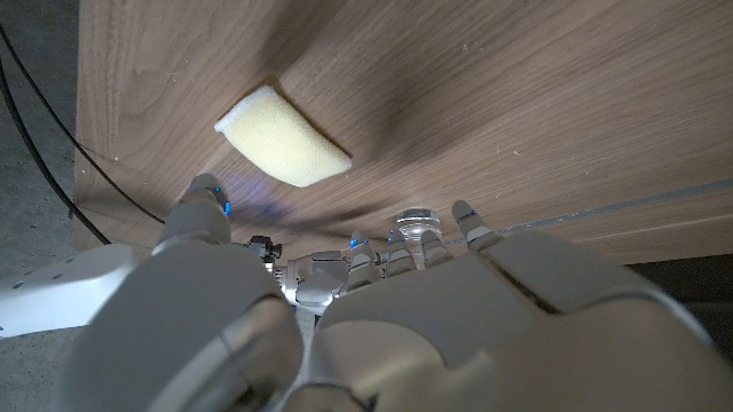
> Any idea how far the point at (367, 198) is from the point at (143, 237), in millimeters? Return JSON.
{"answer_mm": 505}
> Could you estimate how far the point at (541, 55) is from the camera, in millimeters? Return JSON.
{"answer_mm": 161}
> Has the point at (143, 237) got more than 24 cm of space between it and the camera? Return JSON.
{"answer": true}
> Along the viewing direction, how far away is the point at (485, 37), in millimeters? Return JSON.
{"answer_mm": 154}
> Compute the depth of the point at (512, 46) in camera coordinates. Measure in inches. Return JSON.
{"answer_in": 6.2}
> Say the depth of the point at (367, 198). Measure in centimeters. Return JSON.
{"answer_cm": 33.1}
